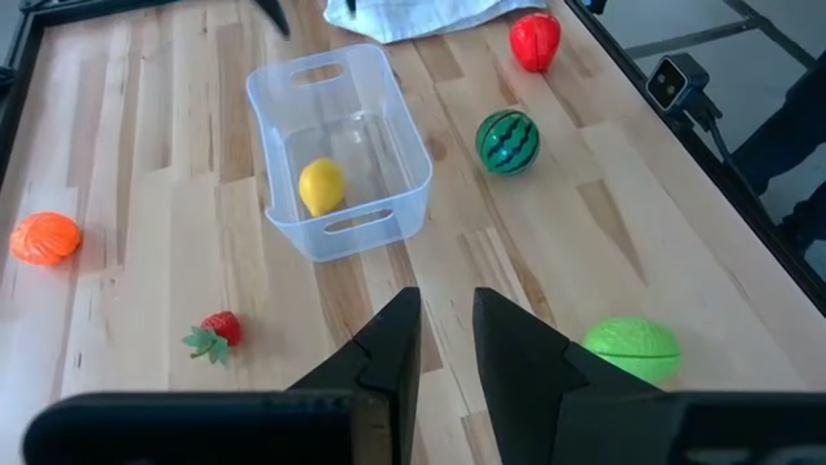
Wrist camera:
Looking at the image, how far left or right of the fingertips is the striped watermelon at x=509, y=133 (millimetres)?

Right: 76mm

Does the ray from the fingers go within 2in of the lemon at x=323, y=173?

No

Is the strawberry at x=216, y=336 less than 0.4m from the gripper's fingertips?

Yes

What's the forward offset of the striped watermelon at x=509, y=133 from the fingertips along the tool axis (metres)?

0.308m

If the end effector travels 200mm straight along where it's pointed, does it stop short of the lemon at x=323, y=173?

Yes

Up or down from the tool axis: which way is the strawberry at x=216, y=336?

Down

